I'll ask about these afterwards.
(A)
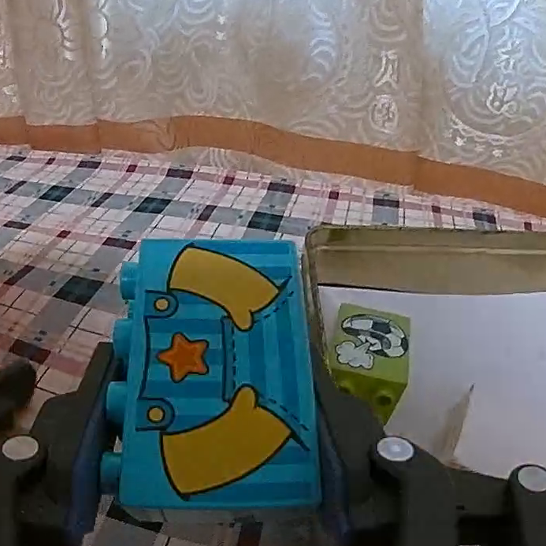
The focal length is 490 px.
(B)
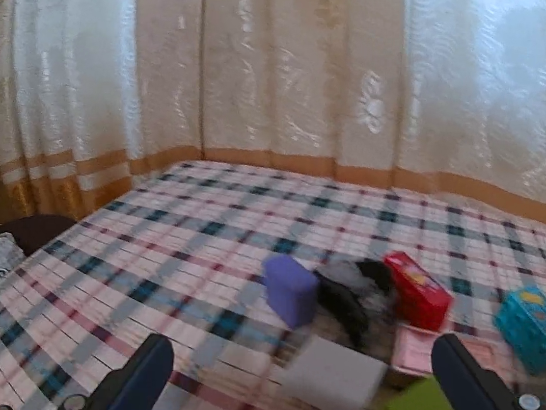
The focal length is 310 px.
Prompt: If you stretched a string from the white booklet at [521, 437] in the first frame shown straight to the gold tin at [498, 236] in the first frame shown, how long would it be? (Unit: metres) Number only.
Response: 0.128

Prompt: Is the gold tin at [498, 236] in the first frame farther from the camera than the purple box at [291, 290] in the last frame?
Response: yes

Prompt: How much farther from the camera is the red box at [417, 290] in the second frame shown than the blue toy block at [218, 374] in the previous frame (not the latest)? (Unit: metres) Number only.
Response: 0.103

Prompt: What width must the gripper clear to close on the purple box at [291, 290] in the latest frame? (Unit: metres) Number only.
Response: 0.050

